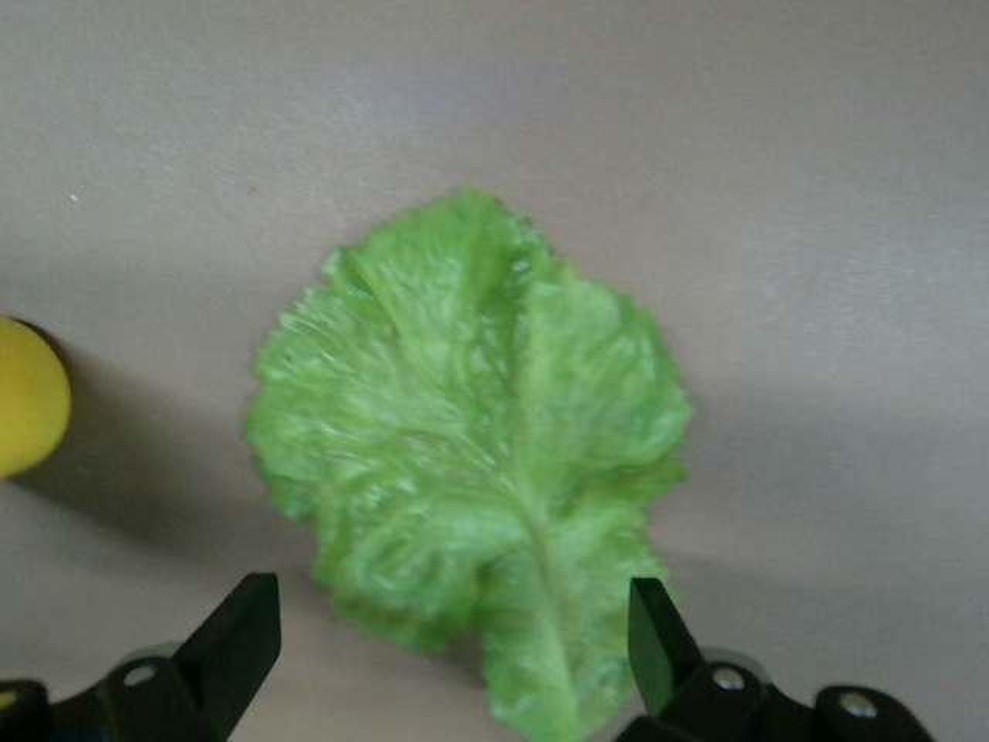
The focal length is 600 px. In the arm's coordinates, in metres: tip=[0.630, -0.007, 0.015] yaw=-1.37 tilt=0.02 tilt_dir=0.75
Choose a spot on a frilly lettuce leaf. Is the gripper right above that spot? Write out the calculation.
Frilly lettuce leaf: at (472, 410)
Spot straight below the gripper: (459, 591)
Offset right in the image ≈ 0.004 m
Offset up in the image ≈ 0.049 m
Image right, in the arm's axes = (cos(yaw), sin(yaw)) = (cos(-1.37), sin(-1.37)) = (0.199, -0.980)
Image up, in the arm's axes = (-sin(yaw), cos(yaw)) = (0.980, 0.199)
Move = offset right × image right + offset up × image up = 0.004 × (0.199, -0.980) + 0.049 × (0.980, 0.199) = (0.049, 0.006) m
New position = tip + move = (0.630, -0.007) + (0.049, 0.006) = (0.679, -0.001) m
Distance to move = √(0.049² + 0.006²) = 0.049 m
Lined up (within 0.02 m)? 0.049 ≥ 0.02, so no
